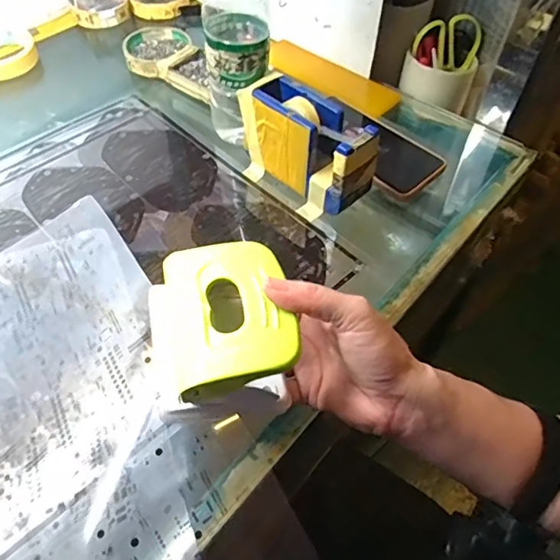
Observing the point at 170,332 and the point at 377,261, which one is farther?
the point at 377,261

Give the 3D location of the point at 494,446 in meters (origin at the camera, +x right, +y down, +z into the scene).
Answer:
(0.135, 0.105, 0.318)

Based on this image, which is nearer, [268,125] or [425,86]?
[268,125]

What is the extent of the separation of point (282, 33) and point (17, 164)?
37.7 centimetres

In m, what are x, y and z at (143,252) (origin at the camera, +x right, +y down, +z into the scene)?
(-0.123, -0.025, 0.455)

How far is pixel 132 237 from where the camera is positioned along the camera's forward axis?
465 mm

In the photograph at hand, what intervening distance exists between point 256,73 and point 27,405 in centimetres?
34.8

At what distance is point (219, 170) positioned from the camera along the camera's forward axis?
1.719 feet

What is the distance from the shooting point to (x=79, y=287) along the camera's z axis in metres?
0.381

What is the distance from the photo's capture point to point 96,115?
1.907ft

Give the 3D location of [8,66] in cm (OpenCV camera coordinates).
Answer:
(-35.3, -27.7, 65.7)

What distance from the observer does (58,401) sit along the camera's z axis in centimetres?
36.0

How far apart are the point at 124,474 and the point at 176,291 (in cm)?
11.6

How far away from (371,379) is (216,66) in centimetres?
33.8

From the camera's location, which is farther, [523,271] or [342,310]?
[523,271]

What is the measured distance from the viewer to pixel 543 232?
1501 millimetres

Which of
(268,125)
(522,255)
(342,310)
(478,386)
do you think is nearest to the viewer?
(342,310)

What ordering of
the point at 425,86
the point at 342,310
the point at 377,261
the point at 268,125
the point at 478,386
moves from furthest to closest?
the point at 377,261, the point at 425,86, the point at 268,125, the point at 478,386, the point at 342,310

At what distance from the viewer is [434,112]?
0.600 m

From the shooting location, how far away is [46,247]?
0.426 m

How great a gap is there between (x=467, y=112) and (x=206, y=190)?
0.356 meters

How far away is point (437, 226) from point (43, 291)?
51.7 centimetres

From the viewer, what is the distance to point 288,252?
1.491 ft
